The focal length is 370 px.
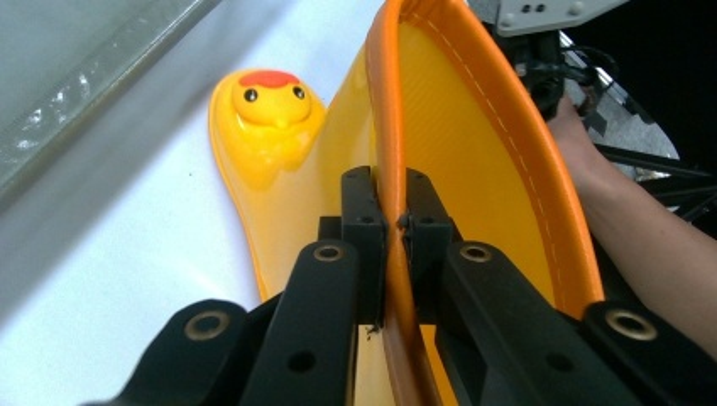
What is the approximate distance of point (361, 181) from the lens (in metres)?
0.108

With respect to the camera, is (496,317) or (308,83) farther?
(308,83)

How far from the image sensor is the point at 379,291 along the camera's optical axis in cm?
8.8

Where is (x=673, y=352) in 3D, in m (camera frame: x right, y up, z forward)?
(0.047, -0.022, 0.054)

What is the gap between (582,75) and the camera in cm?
22.0

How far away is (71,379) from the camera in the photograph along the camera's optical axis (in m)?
0.209

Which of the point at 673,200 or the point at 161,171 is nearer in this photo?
the point at 161,171

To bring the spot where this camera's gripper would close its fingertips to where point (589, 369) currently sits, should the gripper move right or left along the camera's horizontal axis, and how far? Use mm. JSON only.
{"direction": "right", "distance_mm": 26}

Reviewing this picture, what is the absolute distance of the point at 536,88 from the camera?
23.0cm

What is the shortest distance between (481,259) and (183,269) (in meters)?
0.217

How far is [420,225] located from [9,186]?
25.0 centimetres

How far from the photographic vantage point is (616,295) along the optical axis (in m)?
0.387

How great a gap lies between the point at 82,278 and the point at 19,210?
0.052 m

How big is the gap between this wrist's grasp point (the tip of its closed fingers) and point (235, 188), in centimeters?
16.5

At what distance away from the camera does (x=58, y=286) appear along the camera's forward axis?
8.38 inches

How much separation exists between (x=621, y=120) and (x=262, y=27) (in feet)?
5.606

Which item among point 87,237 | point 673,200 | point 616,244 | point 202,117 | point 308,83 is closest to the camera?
point 87,237

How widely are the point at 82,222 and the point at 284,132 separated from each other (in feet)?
0.442

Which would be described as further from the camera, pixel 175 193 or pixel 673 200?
pixel 673 200

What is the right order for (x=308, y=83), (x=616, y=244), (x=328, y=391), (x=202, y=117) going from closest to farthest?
(x=328, y=391) < (x=202, y=117) < (x=308, y=83) < (x=616, y=244)

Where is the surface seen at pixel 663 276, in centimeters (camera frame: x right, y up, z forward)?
(27.8, -6.7, 33.2)

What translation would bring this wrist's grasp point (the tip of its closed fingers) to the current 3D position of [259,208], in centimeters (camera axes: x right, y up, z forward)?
(-7.0, -0.8, 13.4)

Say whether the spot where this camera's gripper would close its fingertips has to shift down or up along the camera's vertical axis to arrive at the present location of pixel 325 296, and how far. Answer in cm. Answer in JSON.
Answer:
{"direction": "down", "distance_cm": 2.1}

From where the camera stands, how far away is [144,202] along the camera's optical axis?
23.6 centimetres

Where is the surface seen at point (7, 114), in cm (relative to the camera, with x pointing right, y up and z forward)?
(-20.5, 5.2, 21.3)

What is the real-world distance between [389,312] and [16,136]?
0.826 feet

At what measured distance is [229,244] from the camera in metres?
0.252
